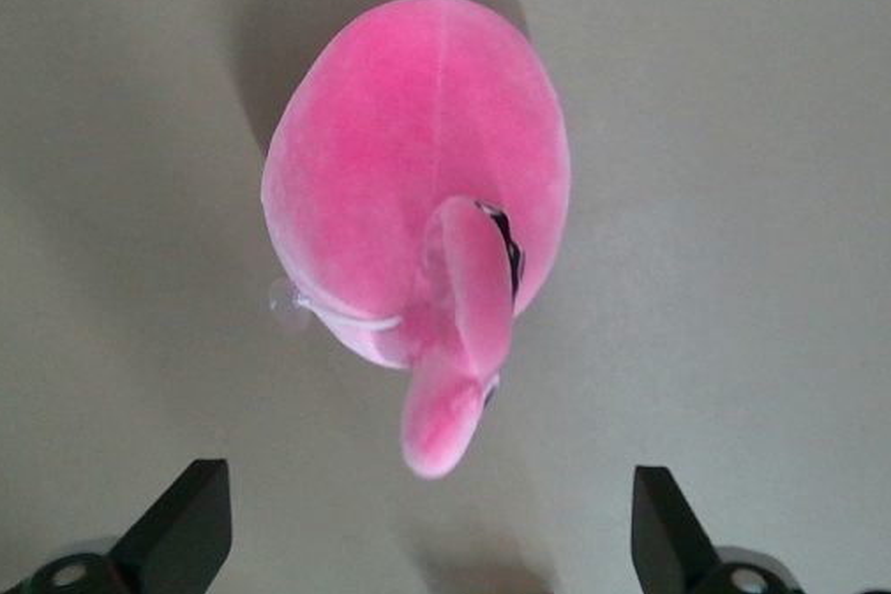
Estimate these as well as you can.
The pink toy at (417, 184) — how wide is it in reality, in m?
0.135 m
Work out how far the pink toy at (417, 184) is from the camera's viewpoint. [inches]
10.5 in
